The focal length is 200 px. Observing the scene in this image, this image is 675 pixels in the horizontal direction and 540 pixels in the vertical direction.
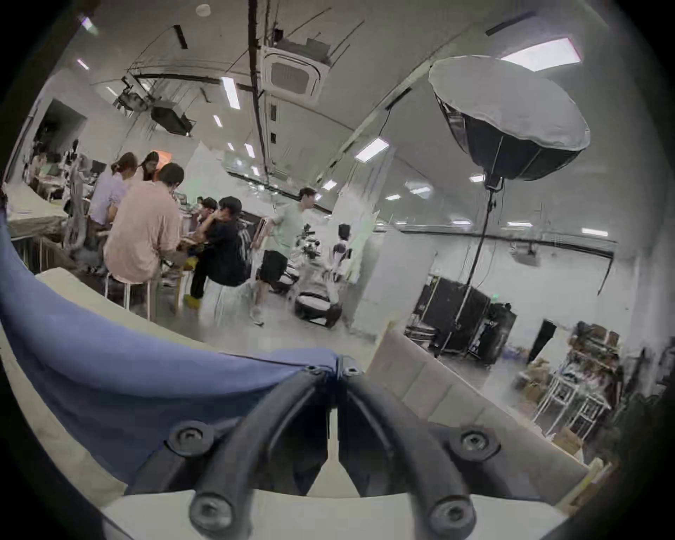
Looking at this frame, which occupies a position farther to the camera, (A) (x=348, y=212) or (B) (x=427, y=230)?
(B) (x=427, y=230)

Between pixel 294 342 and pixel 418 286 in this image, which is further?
pixel 418 286

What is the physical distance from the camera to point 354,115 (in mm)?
4570

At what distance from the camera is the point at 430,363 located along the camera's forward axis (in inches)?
27.55

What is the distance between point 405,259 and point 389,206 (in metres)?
5.456

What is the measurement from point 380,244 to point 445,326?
214.9 cm

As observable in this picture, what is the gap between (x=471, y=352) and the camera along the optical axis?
152.74 inches

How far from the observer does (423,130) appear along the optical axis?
409.6 centimetres

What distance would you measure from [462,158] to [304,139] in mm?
5413

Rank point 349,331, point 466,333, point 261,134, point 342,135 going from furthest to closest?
point 342,135, point 261,134, point 466,333, point 349,331

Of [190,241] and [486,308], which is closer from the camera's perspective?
[190,241]

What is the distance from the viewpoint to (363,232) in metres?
3.701

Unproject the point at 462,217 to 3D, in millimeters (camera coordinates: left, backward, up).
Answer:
(-5468, -7505, 2339)

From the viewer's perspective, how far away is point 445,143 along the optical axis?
13.644 ft

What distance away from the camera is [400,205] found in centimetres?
783.4

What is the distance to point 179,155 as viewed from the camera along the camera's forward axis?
14.101 ft

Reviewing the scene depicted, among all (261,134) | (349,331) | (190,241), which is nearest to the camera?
(190,241)

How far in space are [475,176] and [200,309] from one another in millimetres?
7223

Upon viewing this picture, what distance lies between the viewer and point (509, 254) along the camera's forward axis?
4.816 meters

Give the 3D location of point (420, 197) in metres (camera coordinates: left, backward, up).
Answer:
(-3.355, -7.305, 2.962)

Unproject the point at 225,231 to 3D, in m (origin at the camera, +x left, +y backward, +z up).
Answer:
(0.962, -1.534, 0.332)

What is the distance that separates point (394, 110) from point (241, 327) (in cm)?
553.6

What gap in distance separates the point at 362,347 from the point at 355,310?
24.58 inches
